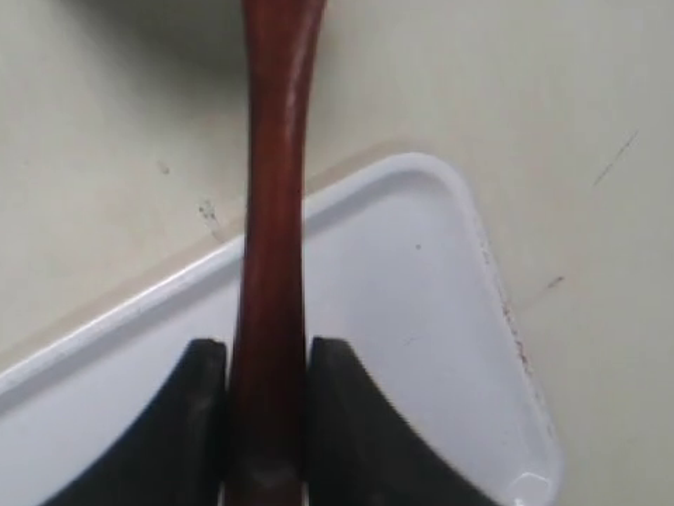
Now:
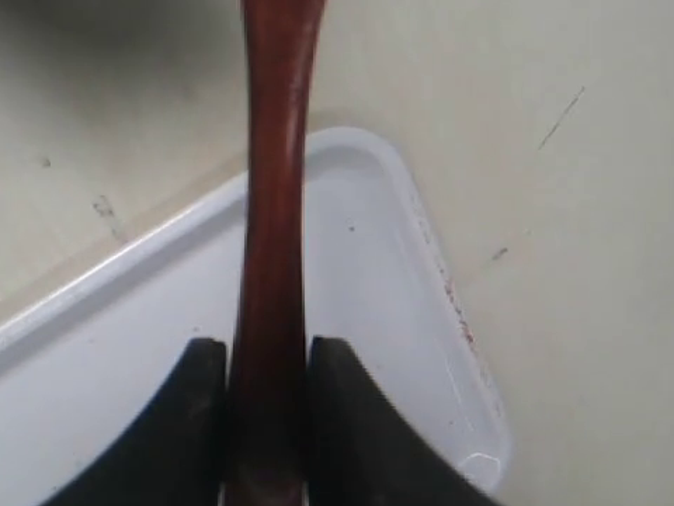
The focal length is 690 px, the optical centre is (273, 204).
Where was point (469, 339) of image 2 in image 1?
[524, 360]
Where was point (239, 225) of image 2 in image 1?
[319, 235]
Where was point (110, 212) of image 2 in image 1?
[212, 216]
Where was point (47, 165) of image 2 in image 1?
[166, 172]
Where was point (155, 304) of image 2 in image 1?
hidden
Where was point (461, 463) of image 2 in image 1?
[513, 481]
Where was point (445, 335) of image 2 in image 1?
[501, 353]
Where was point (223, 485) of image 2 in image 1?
on the gripper
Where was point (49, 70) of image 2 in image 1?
[174, 94]
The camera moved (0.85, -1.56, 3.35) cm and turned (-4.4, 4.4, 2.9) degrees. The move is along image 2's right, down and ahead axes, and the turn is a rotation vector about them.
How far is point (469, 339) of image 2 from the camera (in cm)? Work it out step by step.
Match in image 1: (524, 360)
Lens distortion: small
Corrected for the turn = (524, 360) rotated by (4.4, -4.4, -2.9) degrees = (469, 291)
Disparity in y = 291 - 339 = -48 px
Pixels from centre = 291 - 204 = 87 px
Depth = (focal length * move down - pixels from centre * move ahead) / disparity = (690 * (-1.56) - 87 * 3.35) / (-48) = (-1076.4 - 291.45) / (-48) = -1367.85 / (-48) = 28.5 cm
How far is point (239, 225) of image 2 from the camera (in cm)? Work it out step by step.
Match in image 1: (319, 235)
Lens distortion: small
Corrected for the turn = (319, 235) rotated by (4.4, -4.4, -2.9) degrees = (266, 181)
Disparity in y = 181 - 225 = -44 px
Pixels from centre = 181 - 204 = -23 px
Depth = (focal length * move down - pixels from centre * move ahead) / disparity = (690 * (-1.56) - (-23) * 3.35) / (-44) = (-1076.4 - (-77.05)) / (-44) = -999.35 / (-44) = 22.7 cm
